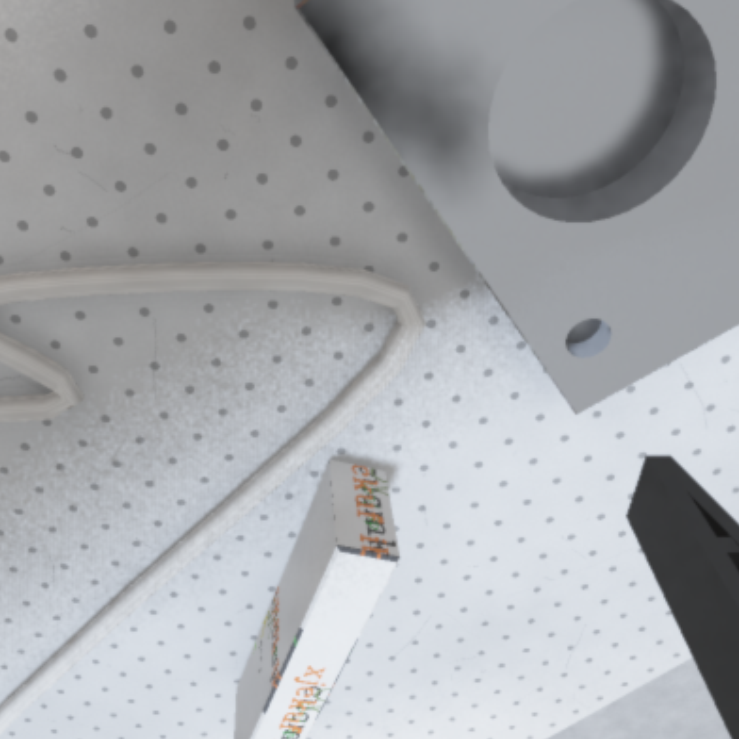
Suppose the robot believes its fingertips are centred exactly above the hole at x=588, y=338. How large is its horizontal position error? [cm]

6.4

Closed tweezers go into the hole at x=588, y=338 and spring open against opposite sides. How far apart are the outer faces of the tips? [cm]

1.0

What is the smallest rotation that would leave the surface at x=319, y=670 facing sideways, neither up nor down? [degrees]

90

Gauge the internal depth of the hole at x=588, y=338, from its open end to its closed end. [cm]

0.6

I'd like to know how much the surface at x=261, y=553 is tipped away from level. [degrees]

0

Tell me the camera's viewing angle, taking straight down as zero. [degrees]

33

